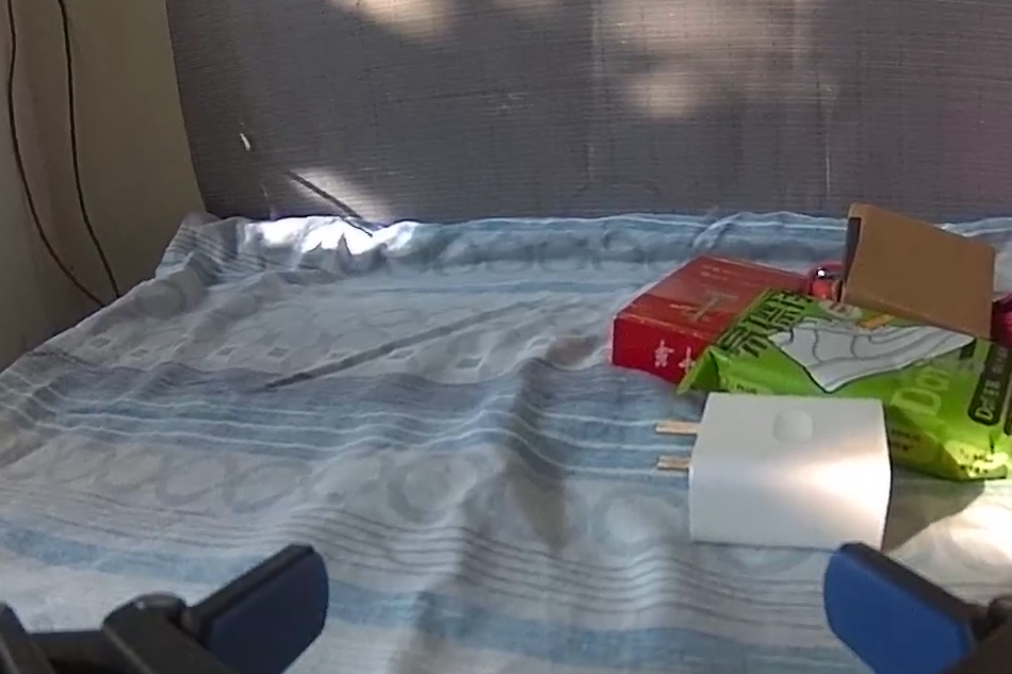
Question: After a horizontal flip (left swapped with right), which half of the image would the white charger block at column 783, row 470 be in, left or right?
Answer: Left

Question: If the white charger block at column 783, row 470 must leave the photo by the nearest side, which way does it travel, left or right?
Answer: Right

